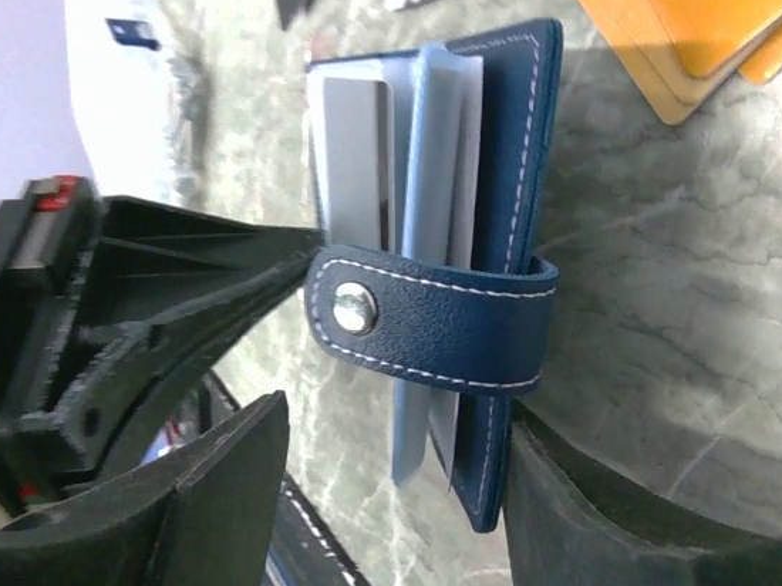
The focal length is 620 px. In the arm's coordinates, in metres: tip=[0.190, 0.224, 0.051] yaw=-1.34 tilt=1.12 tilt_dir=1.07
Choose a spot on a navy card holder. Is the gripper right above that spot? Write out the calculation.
Navy card holder: pixel (448, 325)
Where the gripper would land: (520, 381)
Gap right in the picture ≈ 0.037 m, after correcting for the viewing angle (in raw pixels, the point is left of the landing spot)
Gap up in the picture ≈ 0.028 m
Picture right, in the arm's axes = (cos(yaw), sin(yaw)) = (cos(-1.34), sin(-1.34)) = (0.229, -0.973)
Picture up, in the arm's axes = (-sin(yaw), cos(yaw)) = (0.973, 0.229)
Move = gap right × picture right + gap up × picture up = 0.037 × (0.229, -0.973) + 0.028 × (0.973, 0.229) = (0.036, -0.030) m
New position = tip + move = (0.190, 0.224) + (0.036, -0.030) = (0.226, 0.194) m
Distance to move = √(0.036² + (-0.030)²) = 0.047 m
Lined up (within 0.02 m)? 0.047 ≥ 0.02, so no
